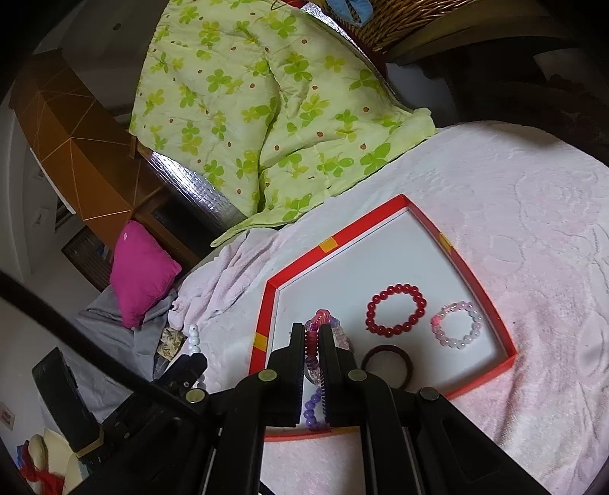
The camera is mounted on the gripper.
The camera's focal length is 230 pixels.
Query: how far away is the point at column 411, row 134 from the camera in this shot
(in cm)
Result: 45.1 cm
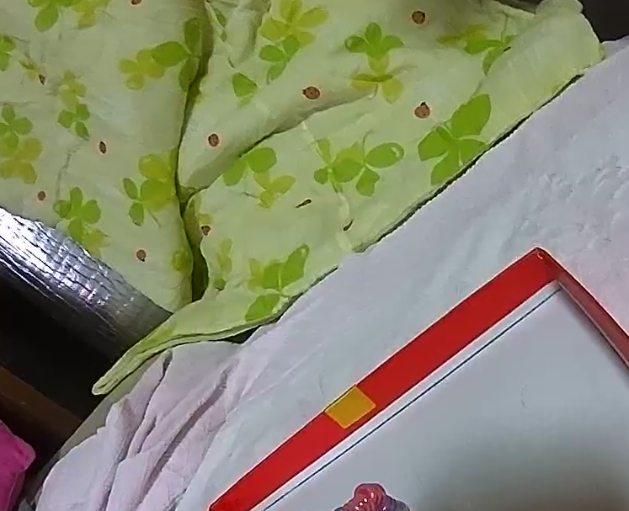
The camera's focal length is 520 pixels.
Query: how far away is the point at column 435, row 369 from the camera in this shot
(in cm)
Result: 27.1 cm
